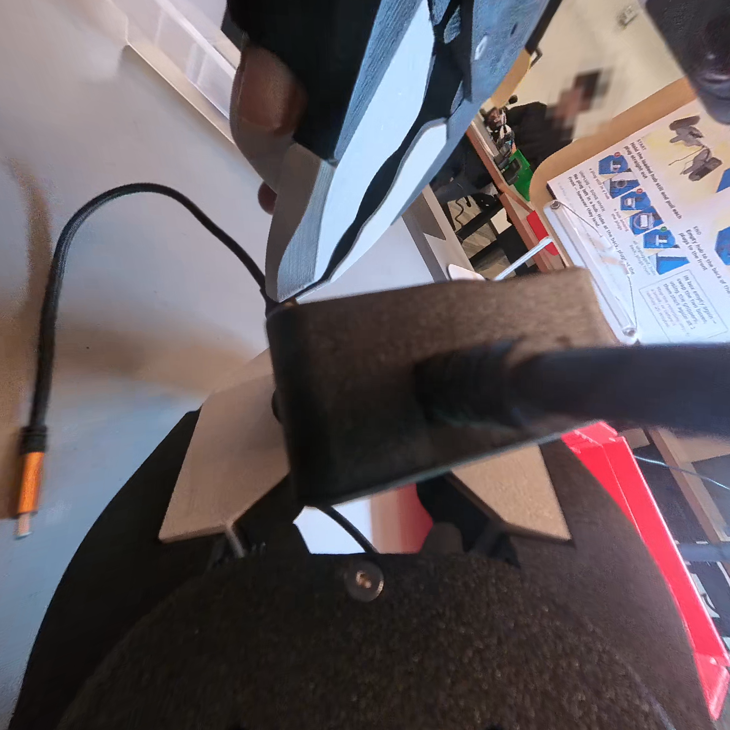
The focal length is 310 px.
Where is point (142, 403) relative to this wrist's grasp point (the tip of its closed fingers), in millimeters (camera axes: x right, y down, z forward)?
(-108, 27, 6)

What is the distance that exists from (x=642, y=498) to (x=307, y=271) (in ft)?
1.501

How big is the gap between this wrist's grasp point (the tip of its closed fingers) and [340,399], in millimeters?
100

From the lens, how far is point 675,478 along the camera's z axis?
4.262 ft

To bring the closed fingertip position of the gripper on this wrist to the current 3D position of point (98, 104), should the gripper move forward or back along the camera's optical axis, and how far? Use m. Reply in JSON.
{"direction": "forward", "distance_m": 0.056}

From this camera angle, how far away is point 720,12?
76 millimetres

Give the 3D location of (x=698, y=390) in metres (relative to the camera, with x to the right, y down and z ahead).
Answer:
(0.033, 0.002, 0.030)

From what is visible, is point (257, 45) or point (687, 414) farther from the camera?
point (257, 45)

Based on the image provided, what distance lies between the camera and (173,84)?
0.831 feet

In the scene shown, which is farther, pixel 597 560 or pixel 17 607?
pixel 17 607

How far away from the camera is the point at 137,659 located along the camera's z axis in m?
0.041

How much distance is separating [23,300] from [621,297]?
54.2 centimetres

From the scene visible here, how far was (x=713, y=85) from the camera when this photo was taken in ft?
0.280

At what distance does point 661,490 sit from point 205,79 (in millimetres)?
2128

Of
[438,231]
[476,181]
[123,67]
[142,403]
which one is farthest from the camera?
[476,181]

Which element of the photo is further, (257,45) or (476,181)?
(476,181)

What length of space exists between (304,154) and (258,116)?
0.015m

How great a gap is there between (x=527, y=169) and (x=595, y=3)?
3.617m

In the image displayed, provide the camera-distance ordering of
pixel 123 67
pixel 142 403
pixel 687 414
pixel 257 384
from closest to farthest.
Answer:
pixel 687 414 → pixel 257 384 → pixel 142 403 → pixel 123 67

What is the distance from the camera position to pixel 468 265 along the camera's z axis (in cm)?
59.2

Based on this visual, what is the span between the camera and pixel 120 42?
23.5 centimetres

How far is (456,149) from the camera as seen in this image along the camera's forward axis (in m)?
1.676

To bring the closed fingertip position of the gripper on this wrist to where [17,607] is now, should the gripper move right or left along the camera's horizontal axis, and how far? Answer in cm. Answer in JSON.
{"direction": "left", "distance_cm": 11.6}

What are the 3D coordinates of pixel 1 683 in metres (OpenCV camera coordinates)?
(-0.113, 0.099, 0.095)

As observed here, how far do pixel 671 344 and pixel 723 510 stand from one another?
8.043 ft

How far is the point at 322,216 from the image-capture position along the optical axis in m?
0.094

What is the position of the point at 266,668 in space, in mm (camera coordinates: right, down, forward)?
(-13, 40, 41)
